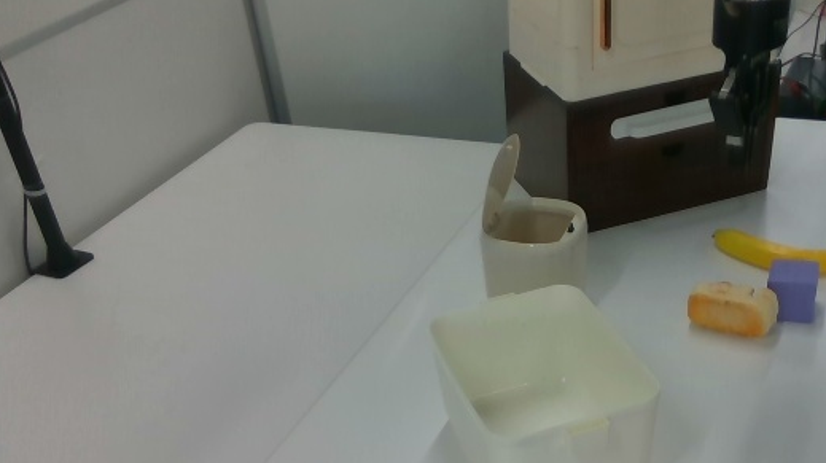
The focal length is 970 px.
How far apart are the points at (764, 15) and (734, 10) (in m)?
0.030
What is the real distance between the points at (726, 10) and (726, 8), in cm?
0.1
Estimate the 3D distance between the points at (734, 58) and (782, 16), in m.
0.058
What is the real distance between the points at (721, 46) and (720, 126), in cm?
8.0
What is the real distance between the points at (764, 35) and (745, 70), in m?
0.039
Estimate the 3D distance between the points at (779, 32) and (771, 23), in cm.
1.6
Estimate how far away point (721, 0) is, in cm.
97.8
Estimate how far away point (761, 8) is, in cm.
94.3
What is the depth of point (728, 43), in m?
0.972
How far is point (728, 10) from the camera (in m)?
0.955
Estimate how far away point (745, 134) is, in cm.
102.8
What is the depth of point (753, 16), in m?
0.947
